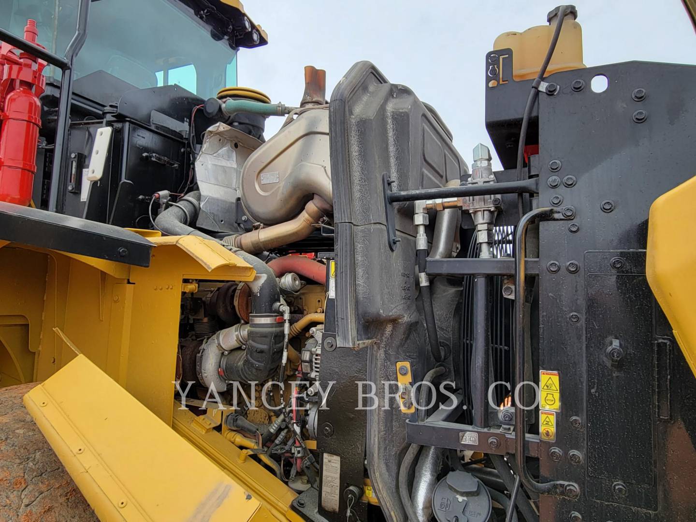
estimated depth of the coolant reservoir:
1.38 metres
nearer item, the black cable at (534, 97) vs the safety label at (330, 482):
The black cable
the rubber hose at (428, 311) camera range:
1.39 metres
the spot at (647, 314) depth estimate:
1.09 metres
the rubber hose at (428, 311) ↔ the safety label at (330, 482) distance:
0.51 metres
the black cable at (534, 97) to the coolant reservoir at (539, 47) dist:
0.22 metres
spatial distance the spot at (549, 245) to the spot at (422, 342):
0.42 metres
depth of the spot at (354, 433):
1.48 metres
